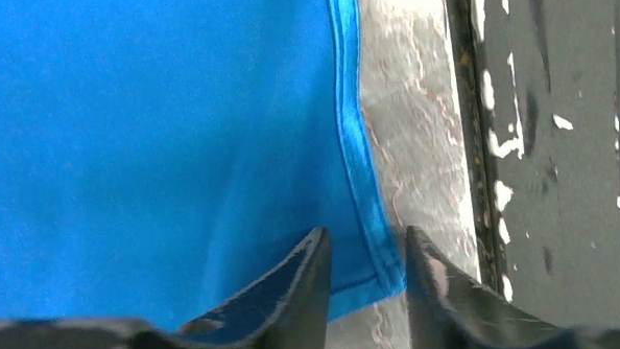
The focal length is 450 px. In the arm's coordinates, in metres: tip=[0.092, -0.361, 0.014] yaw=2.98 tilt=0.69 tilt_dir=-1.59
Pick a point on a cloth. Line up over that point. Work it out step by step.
Cloth: pixel (145, 142)
Where the gripper would land: (366, 237)
Offset right in the image ≈ -0.073 m
Offset up in the image ≈ 0.032 m
Image right, in the arm's axes = (cos(yaw), sin(yaw)) = (cos(2.98), sin(2.98)) = (-0.987, 0.161)
Image up, in the arm's axes = (-sin(yaw), cos(yaw)) = (-0.161, -0.987)
Move = offset right × image right + offset up × image up = -0.073 × (-0.987, 0.161) + 0.032 × (-0.161, -0.987) = (0.067, -0.043) m
Target = tip + move = (0.092, -0.361) + (0.067, -0.043) = (0.159, -0.404) m
Distance to move = √(0.067² + (-0.043)²) = 0.080 m
Lined up before the move (within 0.02 m)? 0.080 ≥ 0.02, so no
